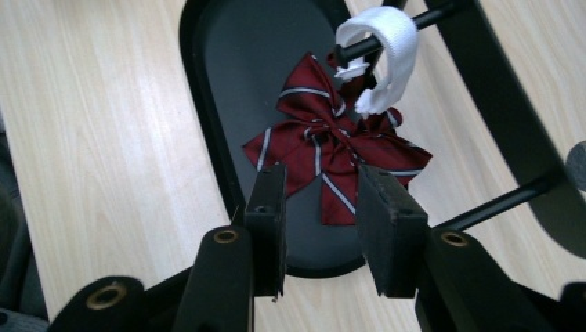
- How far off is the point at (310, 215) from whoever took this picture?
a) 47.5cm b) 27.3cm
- b)
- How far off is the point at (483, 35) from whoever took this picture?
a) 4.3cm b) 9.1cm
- b)
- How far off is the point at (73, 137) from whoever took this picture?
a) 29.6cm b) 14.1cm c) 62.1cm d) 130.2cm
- a)
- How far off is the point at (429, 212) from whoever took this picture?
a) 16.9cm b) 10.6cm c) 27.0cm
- c)
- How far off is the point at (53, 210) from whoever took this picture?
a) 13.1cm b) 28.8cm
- b)
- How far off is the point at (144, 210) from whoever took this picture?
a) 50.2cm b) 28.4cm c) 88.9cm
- b)
